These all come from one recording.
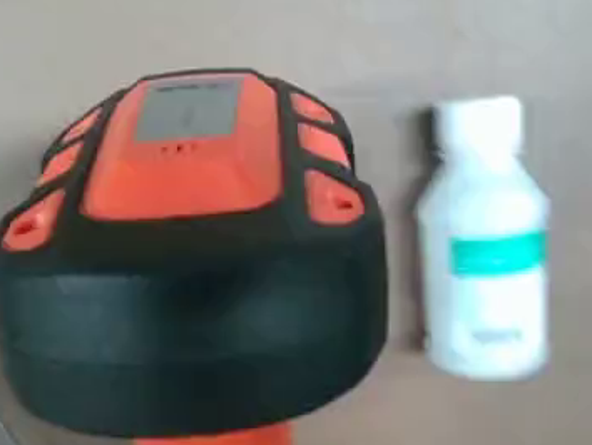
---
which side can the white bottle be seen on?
right

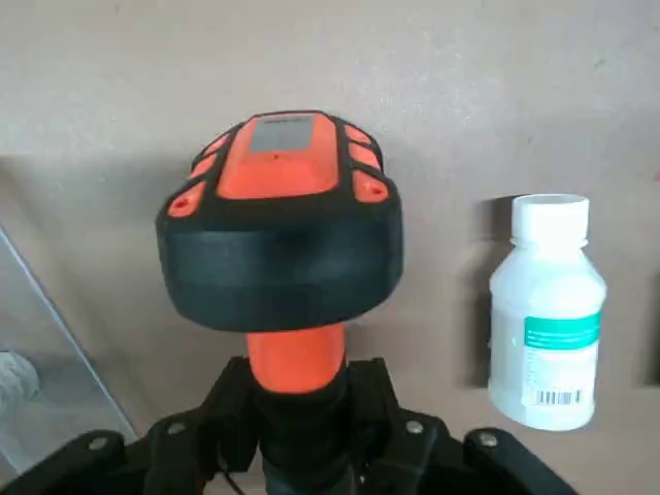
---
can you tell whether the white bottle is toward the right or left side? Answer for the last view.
right

